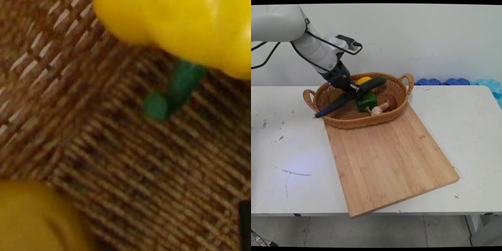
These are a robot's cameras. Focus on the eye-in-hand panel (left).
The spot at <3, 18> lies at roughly 9.5 inches from the camera.
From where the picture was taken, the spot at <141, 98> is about 10.8 inches away.
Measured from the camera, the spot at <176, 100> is 10.0 inches away.
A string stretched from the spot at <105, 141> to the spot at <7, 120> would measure 1.4 inches.
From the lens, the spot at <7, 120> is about 10.3 inches away.
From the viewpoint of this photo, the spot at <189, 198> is 10.6 inches away.
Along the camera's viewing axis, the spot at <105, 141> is 10.8 inches out.
